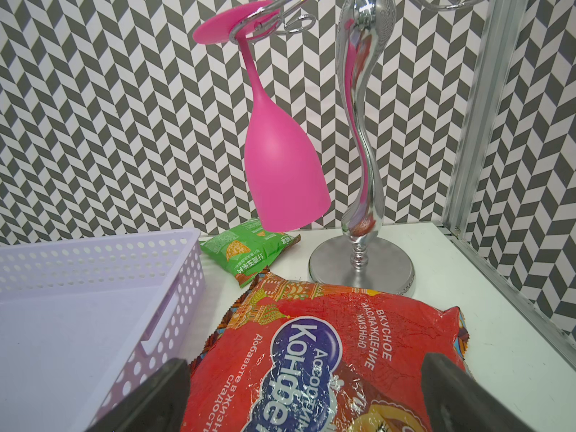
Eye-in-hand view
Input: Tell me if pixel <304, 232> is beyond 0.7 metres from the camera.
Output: no
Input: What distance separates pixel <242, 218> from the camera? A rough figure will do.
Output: 0.48 metres
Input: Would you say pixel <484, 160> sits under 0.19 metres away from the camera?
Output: no
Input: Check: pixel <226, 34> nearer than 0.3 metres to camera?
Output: yes
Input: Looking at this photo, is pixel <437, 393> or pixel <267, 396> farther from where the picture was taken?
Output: pixel <267, 396>
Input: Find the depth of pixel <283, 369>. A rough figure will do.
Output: 0.19 metres
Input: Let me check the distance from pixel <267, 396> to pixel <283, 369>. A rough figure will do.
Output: 0.02 metres
